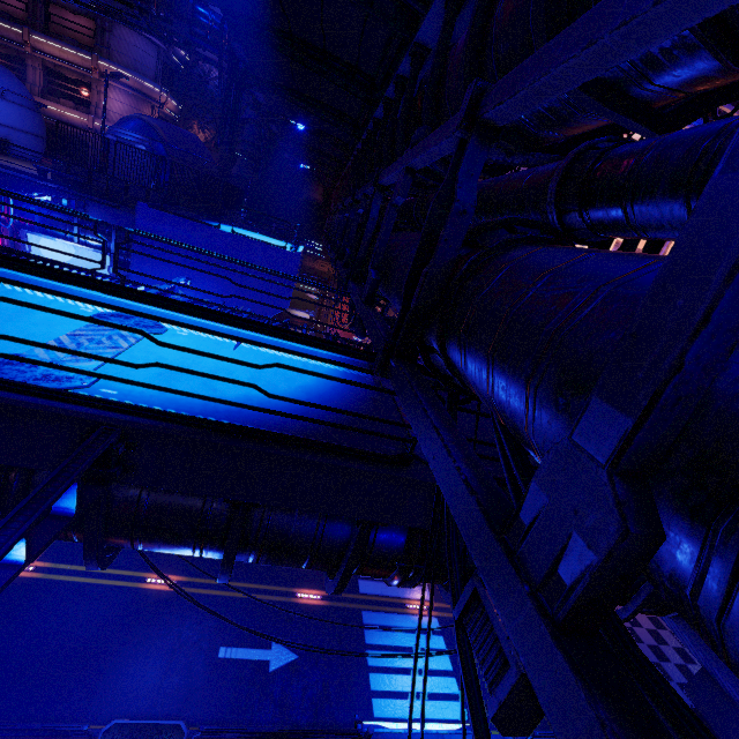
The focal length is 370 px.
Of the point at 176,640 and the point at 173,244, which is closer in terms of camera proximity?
the point at 173,244

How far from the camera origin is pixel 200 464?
3.81 meters

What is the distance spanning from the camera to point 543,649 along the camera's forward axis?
112 cm

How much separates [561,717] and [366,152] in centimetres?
1458

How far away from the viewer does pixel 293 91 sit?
13.2 m

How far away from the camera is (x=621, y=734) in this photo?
0.89m

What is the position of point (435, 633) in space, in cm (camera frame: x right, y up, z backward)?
(304, -1209, -1694)

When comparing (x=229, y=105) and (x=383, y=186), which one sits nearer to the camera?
(x=383, y=186)

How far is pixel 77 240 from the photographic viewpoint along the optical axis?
54.7ft

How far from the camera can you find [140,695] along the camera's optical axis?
11.8 metres

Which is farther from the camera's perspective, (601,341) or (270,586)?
(270,586)

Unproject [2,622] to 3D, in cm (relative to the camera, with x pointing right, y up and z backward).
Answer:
(-1232, -852, -1241)

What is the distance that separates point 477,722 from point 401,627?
16745 millimetres

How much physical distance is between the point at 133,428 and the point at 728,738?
1565cm

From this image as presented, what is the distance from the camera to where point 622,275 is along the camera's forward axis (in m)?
1.77

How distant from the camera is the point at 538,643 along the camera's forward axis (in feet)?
3.76

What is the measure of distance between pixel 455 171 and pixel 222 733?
16.2m

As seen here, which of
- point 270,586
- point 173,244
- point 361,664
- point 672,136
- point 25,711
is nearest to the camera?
point 672,136

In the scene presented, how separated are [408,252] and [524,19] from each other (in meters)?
2.54

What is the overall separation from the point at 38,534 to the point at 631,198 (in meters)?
4.91

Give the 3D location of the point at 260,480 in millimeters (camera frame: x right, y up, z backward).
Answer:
(-1174, -1199, -3977)

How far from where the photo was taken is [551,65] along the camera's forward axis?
6.32 ft

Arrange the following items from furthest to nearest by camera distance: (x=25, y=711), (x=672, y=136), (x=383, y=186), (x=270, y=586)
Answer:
(x=270, y=586)
(x=25, y=711)
(x=383, y=186)
(x=672, y=136)
